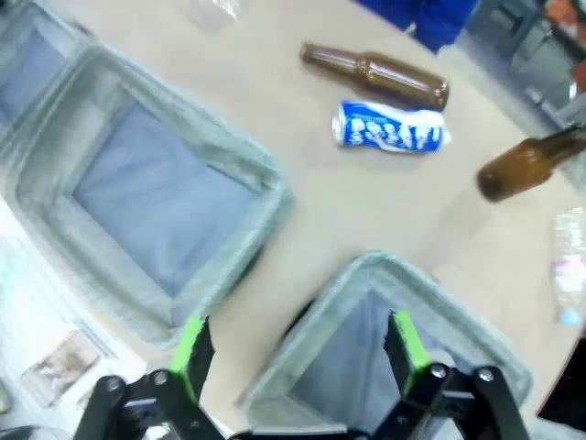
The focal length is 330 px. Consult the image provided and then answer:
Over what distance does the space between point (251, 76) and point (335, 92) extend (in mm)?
114

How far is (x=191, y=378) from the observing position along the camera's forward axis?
0.102 metres

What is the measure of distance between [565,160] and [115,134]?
543mm

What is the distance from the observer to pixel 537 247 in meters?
0.386

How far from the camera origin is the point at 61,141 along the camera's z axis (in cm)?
34.7

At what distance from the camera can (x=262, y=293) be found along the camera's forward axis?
37.3 centimetres

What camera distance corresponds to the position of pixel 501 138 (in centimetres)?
40.8

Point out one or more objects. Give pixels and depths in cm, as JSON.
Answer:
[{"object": "bottle", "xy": [376, 68], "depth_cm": 36.6}, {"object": "can", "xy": [391, 126], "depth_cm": 35.7}]

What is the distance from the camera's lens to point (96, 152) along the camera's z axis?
384 millimetres

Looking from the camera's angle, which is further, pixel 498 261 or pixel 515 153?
pixel 498 261

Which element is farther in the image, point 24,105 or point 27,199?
point 24,105

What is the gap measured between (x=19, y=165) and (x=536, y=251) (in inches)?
27.24

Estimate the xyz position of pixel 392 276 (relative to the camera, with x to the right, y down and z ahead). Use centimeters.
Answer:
(11.3, 5.6, 36.1)

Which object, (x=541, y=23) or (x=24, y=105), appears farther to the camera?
(x=541, y=23)

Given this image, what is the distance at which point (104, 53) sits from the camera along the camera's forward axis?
0.295 metres

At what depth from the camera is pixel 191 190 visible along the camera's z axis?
0.383m

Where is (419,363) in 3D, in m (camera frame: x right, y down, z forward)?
(0.042, 0.045, 0.098)

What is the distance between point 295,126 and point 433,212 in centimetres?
20.4
